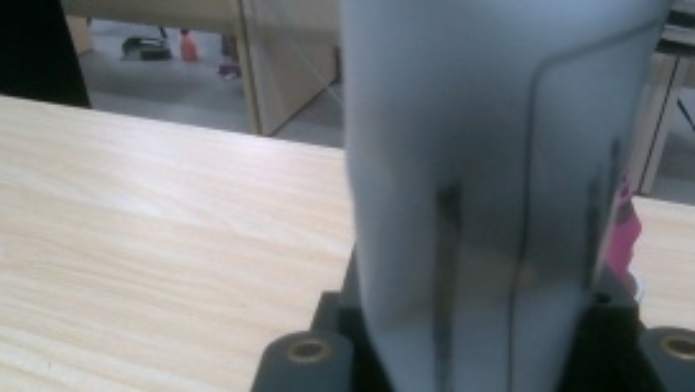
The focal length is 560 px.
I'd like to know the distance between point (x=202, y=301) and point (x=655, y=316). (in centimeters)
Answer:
~22.7 centimeters
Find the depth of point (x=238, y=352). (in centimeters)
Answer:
Somewhere near 25.6 centimeters.
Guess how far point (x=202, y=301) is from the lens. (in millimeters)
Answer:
Around 287 millimeters.
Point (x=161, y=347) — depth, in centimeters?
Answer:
That's 26.2 centimeters.
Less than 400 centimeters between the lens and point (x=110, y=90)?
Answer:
Yes
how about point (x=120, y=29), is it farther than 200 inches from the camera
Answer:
No
